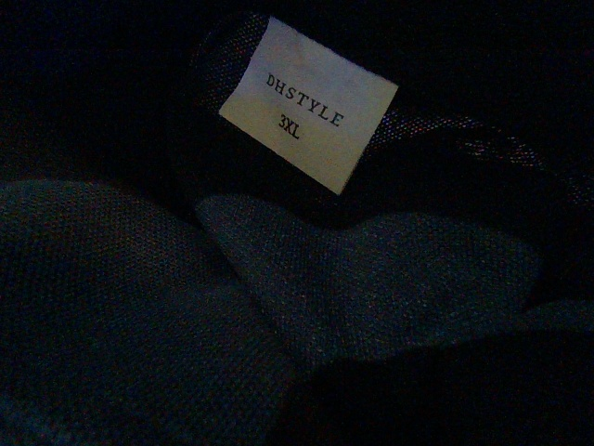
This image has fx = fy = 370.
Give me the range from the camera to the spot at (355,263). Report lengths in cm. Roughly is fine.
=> About 8 centimeters
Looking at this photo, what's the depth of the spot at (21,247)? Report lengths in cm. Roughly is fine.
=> About 6 centimeters
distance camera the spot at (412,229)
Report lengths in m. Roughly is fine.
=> About 0.08 meters
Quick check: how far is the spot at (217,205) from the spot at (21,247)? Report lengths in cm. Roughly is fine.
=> About 4 centimeters
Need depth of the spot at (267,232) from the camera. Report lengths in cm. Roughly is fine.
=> About 8 centimeters
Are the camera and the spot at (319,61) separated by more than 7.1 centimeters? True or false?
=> True
